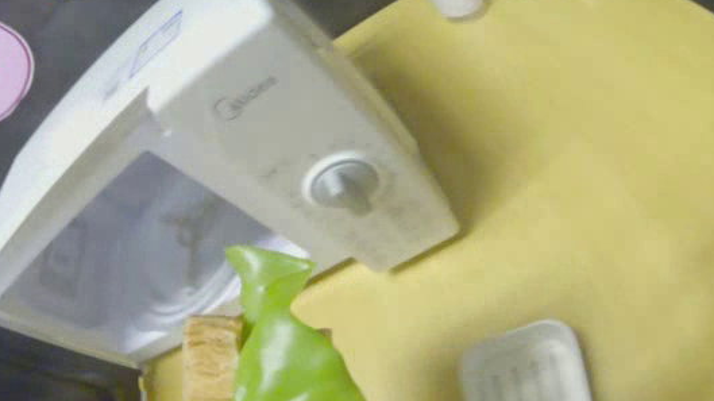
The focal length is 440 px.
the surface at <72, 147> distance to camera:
23.9 centimeters
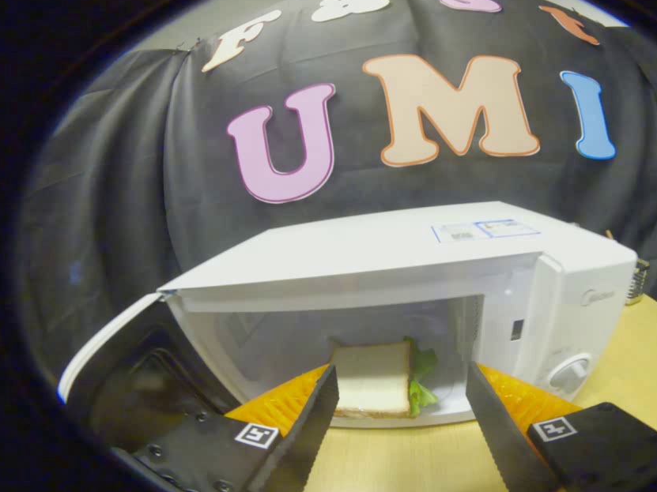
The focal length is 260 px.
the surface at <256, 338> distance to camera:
34.1 centimeters
